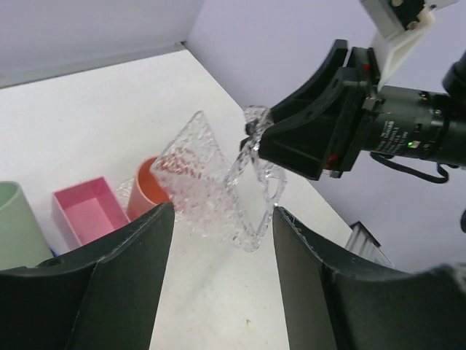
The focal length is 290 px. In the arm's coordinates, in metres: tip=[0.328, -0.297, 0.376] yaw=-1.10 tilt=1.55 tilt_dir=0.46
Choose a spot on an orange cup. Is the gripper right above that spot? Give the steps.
Orange cup: pixel (141, 195)
Where the gripper would land: (103, 324)
Offset right in the image ≈ -0.011 m, ignoring height (the point only appears right of the landing spot because of the viewpoint)
Offset up in the image ≈ 0.136 m
Image right, in the arm's axes = (cos(yaw), sin(yaw)) = (cos(-1.10), sin(-1.10)) = (0.454, -0.891)
Image up, in the arm's axes = (-sin(yaw), cos(yaw)) = (0.891, 0.454)
Move = offset right × image right + offset up × image up = -0.011 × (0.454, -0.891) + 0.136 × (0.891, 0.454) = (0.116, 0.072) m
Target = tip + move = (0.328, -0.297) + (0.116, 0.072) = (0.444, -0.225) m
Length of the move = √(0.116² + 0.072²) = 0.137 m
Lined up (within 0.02 m)? 0.137 ≥ 0.02, so no
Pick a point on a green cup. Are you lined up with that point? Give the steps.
Green cup: pixel (23, 243)
Where the gripper would land: (103, 324)
Offset right in the image ≈ -0.113 m
Offset up in the image ≈ 0.043 m
Image right, in the arm's axes = (cos(yaw), sin(yaw)) = (cos(-1.10), sin(-1.10)) = (0.454, -0.891)
Image up, in the arm's axes = (-sin(yaw), cos(yaw)) = (0.891, 0.454)
Move = offset right × image right + offset up × image up = -0.113 × (0.454, -0.891) + 0.043 × (0.891, 0.454) = (-0.013, 0.120) m
Target = tip + move = (0.328, -0.297) + (-0.013, 0.120) = (0.315, -0.177) m
Length of the move = √((-0.013)² + 0.120²) = 0.121 m
Lined up (within 0.02 m)? 0.121 ≥ 0.02, so no
